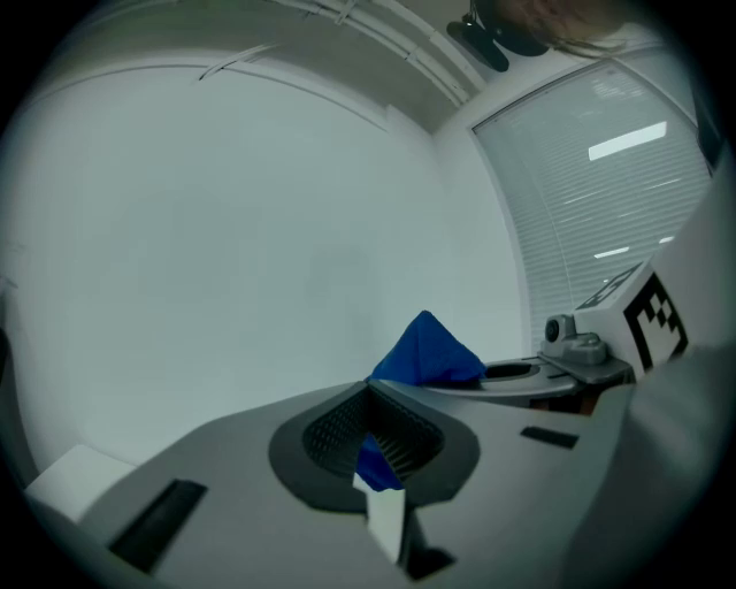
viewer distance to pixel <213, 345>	10 in.
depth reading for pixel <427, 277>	26 in.
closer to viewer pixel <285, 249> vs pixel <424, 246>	Pixel <285, 249>.
